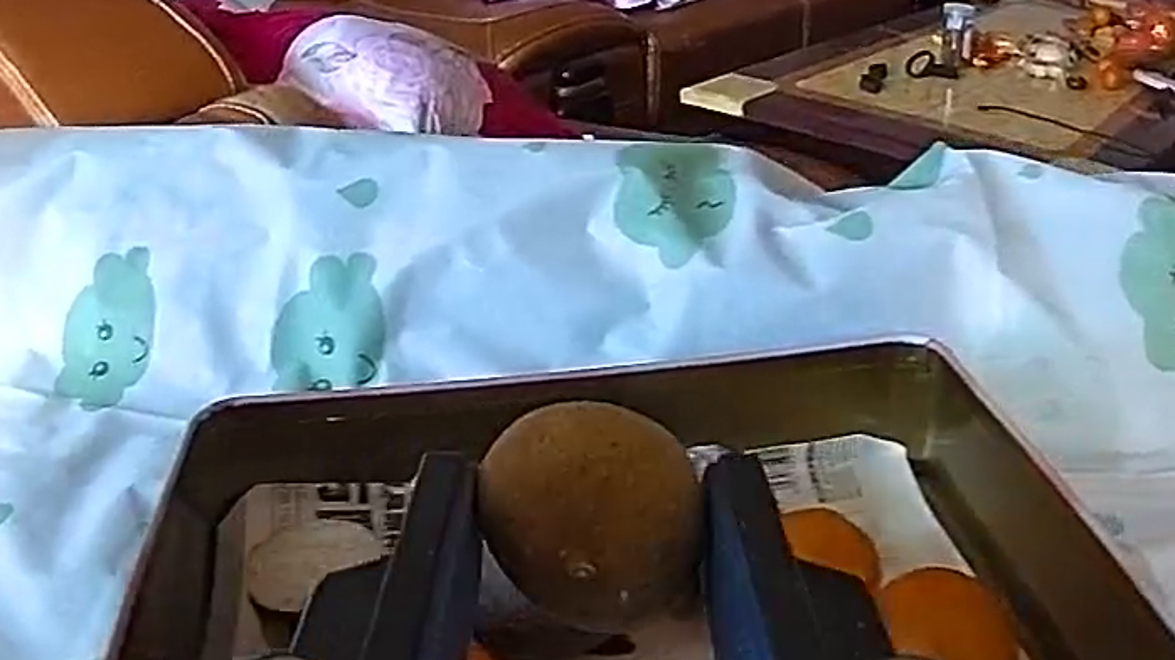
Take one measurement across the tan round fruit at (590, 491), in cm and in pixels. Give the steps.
Real size ≈ 2.7 cm
Opposite edges: (590, 401), (590, 628)
Size in pixels = 628 - 401 = 227 px
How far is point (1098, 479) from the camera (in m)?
0.28
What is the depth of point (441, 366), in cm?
33.3
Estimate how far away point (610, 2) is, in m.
2.52
